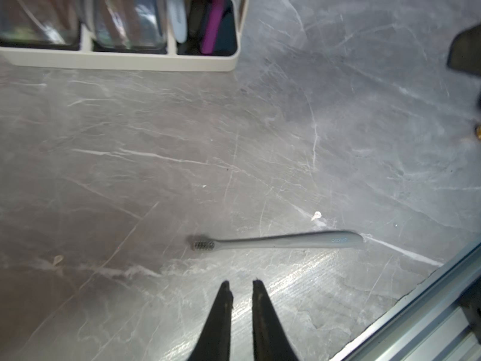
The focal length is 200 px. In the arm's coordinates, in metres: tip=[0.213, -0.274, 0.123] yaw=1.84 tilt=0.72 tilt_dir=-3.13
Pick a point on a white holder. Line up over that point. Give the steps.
White holder: at (84, 58)
Going straight down, the gripper lands at: (219, 257)
Error right in the image ≈ -0.134 m
Error up in the image ≈ 0.173 m
Image right, in the arm's axes = (cos(yaw), sin(yaw)) = (cos(1.84), sin(1.84)) = (-0.266, 0.964)
Image up, in the arm's axes = (-sin(yaw), cos(yaw)) = (-0.964, -0.266)
Move = error right * image right + error up * image up = -0.134 * (-0.266, 0.964) + 0.173 * (-0.964, -0.266) = (-0.131, -0.175) m
Goal = tip + move = (0.213, -0.274) + (-0.131, -0.175) = (0.082, -0.449) m
Distance to move = sqrt((-0.131)^2 + (-0.175)^2) = 0.219 m
Already lined up (within 0.02 m)? 0.219 >= 0.02, so no
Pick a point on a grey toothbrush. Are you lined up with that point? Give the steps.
Grey toothbrush: at (334, 238)
Going straight down, the gripper lands at: (219, 257)
Error right in the image ≈ 0.127 m
Error up in the image ≈ 0.015 m
Image right, in the arm's axes = (cos(yaw), sin(yaw)) = (cos(1.84), sin(1.84)) = (-0.266, 0.964)
Image up, in the arm's axes = (-sin(yaw), cos(yaw)) = (-0.964, -0.266)
Move = error right * image right + error up * image up = 0.127 * (-0.266, 0.964) + 0.015 * (-0.964, -0.266) = (-0.048, 0.118) m
Goal = tip + move = (0.213, -0.274) + (-0.048, 0.118) = (0.165, -0.156) m
Distance to move = sqrt((-0.048)^2 + 0.118^2) = 0.127 m
Lined up (within 0.02 m)? 0.127 >= 0.02, so no
